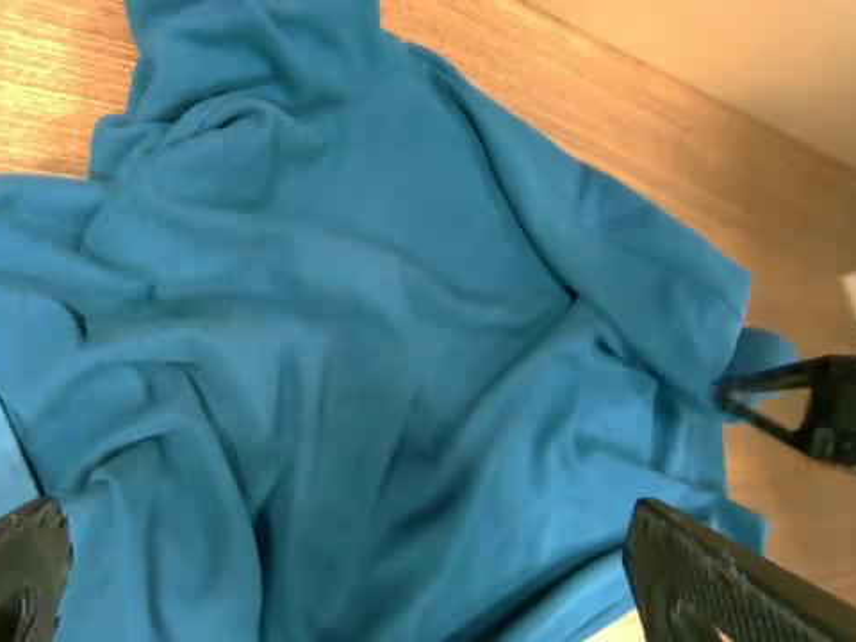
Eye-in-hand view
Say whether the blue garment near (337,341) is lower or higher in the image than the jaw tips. Higher
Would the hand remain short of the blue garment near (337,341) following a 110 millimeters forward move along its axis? Yes
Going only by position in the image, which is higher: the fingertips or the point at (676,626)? The fingertips
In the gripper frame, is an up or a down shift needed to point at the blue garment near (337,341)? Down
